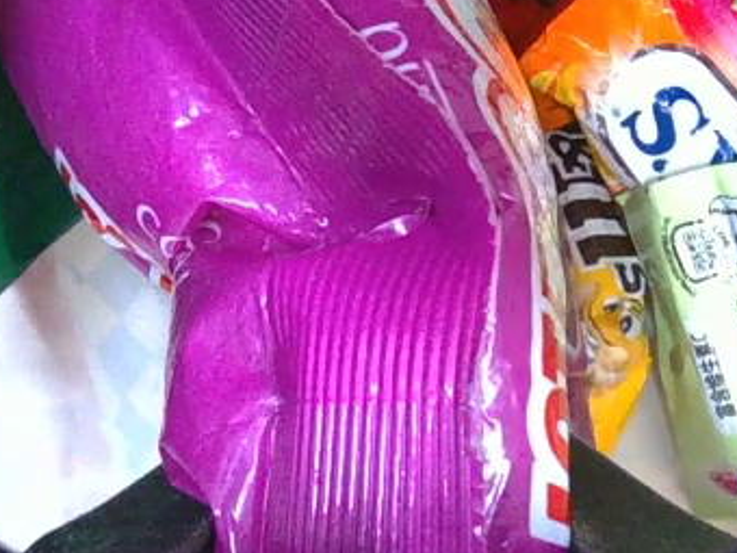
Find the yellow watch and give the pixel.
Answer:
This photo doesn't show any yellow watch.
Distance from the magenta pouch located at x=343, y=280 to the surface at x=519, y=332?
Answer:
Roughly 1.8cm
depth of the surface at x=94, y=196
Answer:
Roughly 11.2cm
